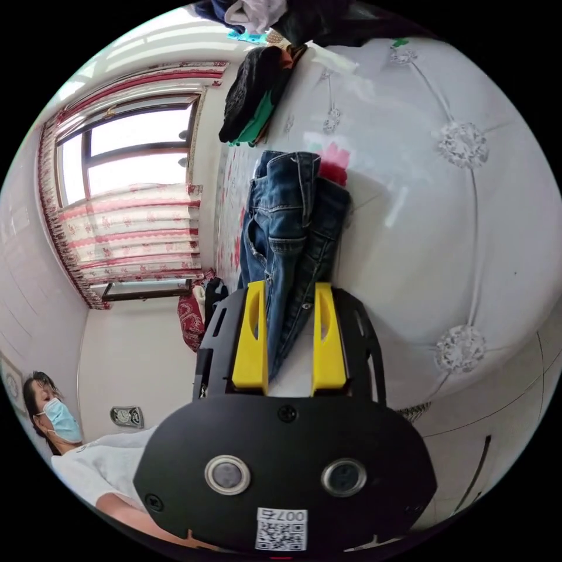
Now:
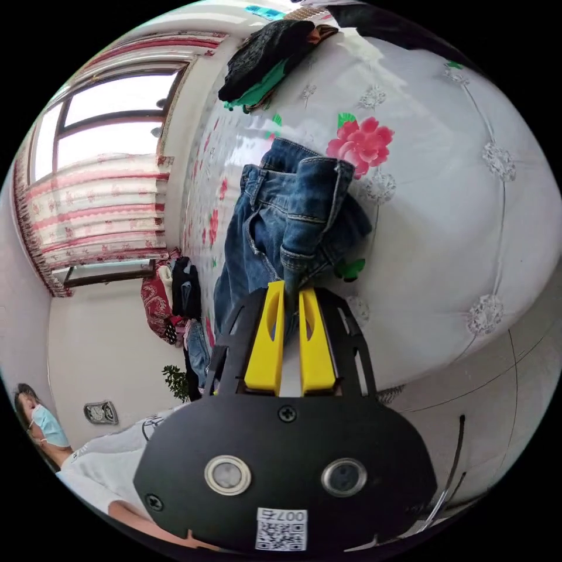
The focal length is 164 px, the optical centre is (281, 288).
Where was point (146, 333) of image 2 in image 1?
[180, 347]
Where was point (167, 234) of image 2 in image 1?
[202, 256]
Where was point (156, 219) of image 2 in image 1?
[191, 243]
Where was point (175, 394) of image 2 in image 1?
hidden
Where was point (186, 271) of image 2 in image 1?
[217, 291]
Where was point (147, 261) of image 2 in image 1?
[183, 281]
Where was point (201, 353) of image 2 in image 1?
hidden
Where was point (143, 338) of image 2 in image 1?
[178, 352]
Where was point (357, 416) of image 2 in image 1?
on the gripper
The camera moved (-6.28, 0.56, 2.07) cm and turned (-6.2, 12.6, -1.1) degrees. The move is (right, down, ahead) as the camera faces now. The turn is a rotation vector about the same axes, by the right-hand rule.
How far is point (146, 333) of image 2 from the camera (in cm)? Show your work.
Same point in image 1: (180, 347)
Lens distortion: too large to triangulate
Depth ≈ 179.7 cm
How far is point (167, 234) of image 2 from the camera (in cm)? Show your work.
Same point in image 1: (202, 256)
Lens distortion: too large to triangulate
Depth ≈ 182.8 cm
